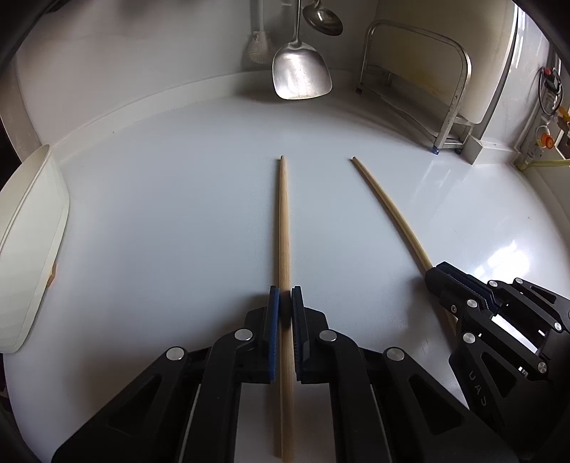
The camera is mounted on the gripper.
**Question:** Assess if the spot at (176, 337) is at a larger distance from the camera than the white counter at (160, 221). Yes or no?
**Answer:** No.

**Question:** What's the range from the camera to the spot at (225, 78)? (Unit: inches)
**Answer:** In this image, the depth of the spot at (225, 78) is roughly 11.2 inches.

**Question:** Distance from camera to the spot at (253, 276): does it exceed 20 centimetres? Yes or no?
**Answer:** No.

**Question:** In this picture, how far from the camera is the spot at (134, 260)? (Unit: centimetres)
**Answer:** The spot at (134, 260) lies at roughly 14.2 centimetres from the camera.

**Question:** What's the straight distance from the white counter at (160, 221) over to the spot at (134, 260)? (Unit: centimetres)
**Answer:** The estimated distance from the spot at (134, 260) to the white counter at (160, 221) is 4.0 centimetres.

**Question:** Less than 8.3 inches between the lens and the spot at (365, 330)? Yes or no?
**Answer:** Yes.

